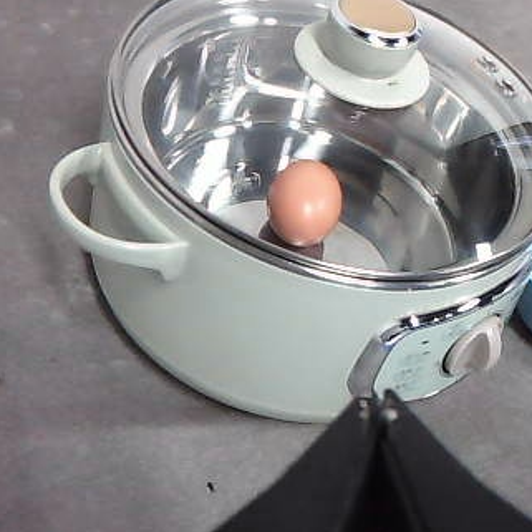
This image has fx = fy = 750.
Could you tell me how far to the left or right the reddish-brown egg at (307, 203) is from the fingers? (Unit: cm) left by 3.9
Looking down from my wrist, is the lid at (464, 138) off to my left? True or false? False.
please estimate depth for the reddish-brown egg at (307, 203)
(Unit: cm) 41.6
